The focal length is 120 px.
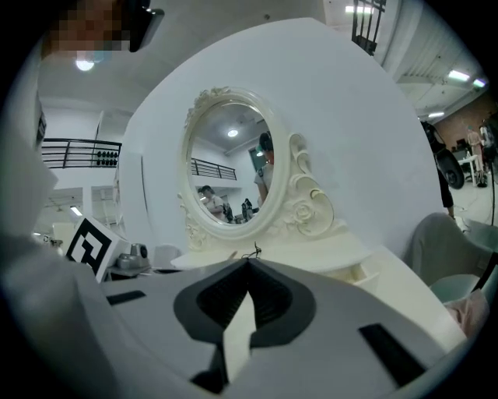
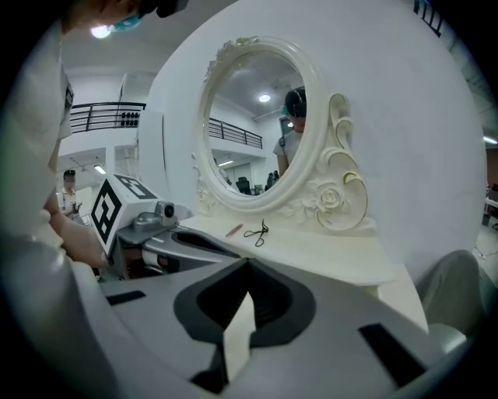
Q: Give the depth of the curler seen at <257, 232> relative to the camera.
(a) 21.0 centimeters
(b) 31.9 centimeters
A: (b) 31.9 centimeters
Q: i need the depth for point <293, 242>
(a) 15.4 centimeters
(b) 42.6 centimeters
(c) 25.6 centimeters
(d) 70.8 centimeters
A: (c) 25.6 centimeters
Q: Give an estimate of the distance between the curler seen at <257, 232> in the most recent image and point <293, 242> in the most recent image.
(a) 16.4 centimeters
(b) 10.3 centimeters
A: (b) 10.3 centimeters
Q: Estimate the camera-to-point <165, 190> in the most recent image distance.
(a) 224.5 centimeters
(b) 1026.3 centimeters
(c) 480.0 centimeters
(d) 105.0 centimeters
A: (d) 105.0 centimeters
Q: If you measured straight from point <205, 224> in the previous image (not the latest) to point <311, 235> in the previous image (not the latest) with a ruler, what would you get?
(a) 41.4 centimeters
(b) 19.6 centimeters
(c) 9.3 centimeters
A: (a) 41.4 centimeters
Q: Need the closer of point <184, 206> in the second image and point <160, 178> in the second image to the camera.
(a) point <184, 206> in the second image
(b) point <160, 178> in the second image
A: (a) point <184, 206> in the second image
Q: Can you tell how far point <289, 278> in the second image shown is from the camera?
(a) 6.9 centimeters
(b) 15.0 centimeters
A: (a) 6.9 centimeters
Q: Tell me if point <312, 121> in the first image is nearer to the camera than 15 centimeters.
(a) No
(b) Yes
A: (a) No
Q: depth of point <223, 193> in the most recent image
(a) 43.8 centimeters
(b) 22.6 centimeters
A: (a) 43.8 centimeters
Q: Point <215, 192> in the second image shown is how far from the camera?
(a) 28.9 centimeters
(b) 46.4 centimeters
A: (b) 46.4 centimeters
